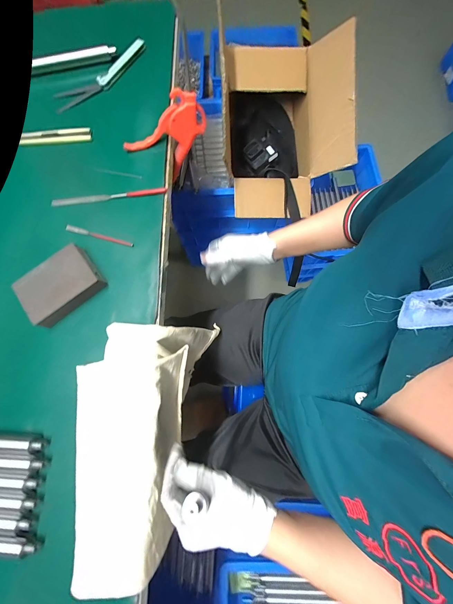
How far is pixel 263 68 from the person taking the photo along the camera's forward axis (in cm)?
53.4

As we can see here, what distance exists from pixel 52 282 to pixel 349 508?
1.288ft

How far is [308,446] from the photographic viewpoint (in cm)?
21.2

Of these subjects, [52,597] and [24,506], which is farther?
[52,597]

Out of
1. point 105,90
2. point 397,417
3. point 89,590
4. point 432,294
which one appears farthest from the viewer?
point 105,90

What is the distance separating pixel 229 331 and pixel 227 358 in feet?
0.181

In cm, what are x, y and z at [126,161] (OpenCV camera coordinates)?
(-15.7, -21.9, 36.8)

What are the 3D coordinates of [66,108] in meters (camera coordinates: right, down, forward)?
(-0.264, -0.318, 0.389)

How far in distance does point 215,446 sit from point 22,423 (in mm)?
311

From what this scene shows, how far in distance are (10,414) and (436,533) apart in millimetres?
425

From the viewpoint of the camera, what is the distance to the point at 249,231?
0.799 meters

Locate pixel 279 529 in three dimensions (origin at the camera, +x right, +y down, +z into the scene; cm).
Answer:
(5.6, 23.7, 24.7)

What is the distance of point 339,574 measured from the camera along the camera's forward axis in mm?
241

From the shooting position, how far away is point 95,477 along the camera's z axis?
274mm

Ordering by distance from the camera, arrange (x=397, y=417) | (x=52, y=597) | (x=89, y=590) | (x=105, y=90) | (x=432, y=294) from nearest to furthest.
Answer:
(x=432, y=294) → (x=397, y=417) → (x=89, y=590) → (x=52, y=597) → (x=105, y=90)

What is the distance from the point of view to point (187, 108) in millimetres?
326

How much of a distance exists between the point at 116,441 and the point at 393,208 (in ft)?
1.235

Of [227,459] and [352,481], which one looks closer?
[352,481]

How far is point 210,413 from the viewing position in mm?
899

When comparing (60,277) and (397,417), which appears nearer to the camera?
(397,417)

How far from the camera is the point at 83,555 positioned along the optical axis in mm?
252

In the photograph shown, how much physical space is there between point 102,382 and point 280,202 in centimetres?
51.5

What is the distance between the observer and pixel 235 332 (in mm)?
477
